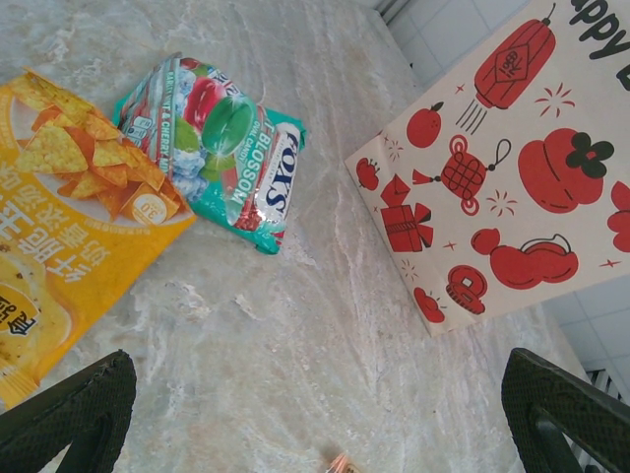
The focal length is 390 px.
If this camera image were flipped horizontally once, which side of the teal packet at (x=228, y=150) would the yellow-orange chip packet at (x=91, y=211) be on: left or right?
right
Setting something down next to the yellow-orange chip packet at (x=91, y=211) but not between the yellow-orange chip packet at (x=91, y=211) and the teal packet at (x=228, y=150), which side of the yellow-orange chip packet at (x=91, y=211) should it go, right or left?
left
